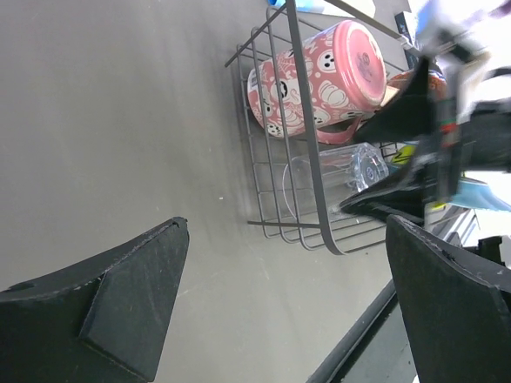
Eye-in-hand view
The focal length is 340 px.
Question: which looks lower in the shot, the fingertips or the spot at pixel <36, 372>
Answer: The spot at pixel <36, 372>

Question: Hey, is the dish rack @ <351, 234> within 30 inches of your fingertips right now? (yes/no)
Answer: Yes

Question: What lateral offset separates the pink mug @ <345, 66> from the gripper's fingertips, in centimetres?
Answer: Right 5 centimetres

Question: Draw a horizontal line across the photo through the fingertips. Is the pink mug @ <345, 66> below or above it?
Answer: Above

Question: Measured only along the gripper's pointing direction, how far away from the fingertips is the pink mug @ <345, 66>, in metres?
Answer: ~0.18 metres

